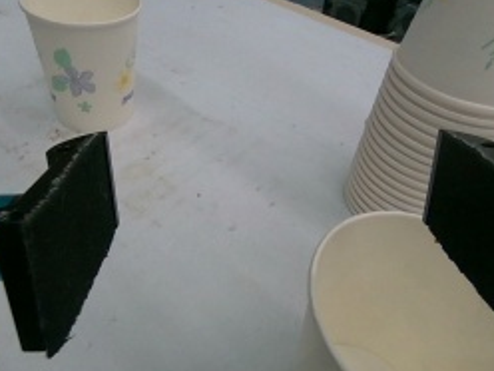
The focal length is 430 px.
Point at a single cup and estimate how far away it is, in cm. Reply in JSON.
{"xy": [82, 52], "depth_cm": 25.0}
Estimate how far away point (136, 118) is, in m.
0.312
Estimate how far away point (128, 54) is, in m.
0.270
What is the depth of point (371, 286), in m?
0.167
